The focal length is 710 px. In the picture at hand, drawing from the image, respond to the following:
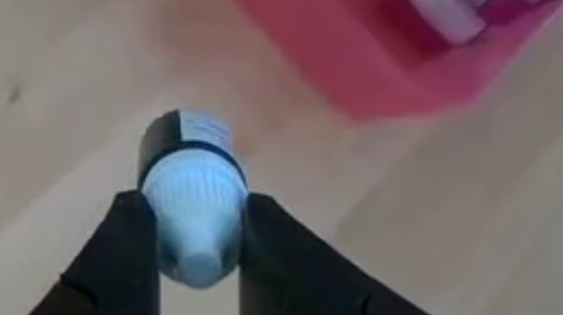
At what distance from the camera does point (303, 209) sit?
0.316m

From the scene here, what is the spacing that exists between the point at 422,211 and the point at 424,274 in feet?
0.090

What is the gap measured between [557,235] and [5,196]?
0.819ft

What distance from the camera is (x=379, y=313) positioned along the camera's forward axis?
0.239ft

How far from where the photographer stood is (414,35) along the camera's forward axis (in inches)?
13.65

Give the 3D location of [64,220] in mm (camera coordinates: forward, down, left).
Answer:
(279, 26, 88)

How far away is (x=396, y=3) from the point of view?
0.339m

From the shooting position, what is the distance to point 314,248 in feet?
0.291

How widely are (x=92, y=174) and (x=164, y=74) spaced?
5.5 centimetres

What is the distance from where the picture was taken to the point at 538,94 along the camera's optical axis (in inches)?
14.51

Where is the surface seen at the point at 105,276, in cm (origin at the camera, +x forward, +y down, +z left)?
(7.6, 1.3, 1.9)

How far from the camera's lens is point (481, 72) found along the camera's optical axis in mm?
305

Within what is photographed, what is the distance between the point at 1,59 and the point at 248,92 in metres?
0.110

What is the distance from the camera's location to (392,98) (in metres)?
0.297

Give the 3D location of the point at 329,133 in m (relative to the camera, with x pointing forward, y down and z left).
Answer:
(0.327, -0.011, -0.020)

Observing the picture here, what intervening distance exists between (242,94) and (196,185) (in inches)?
8.31

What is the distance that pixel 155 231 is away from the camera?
9.2cm

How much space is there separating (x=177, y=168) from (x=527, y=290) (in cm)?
27.2
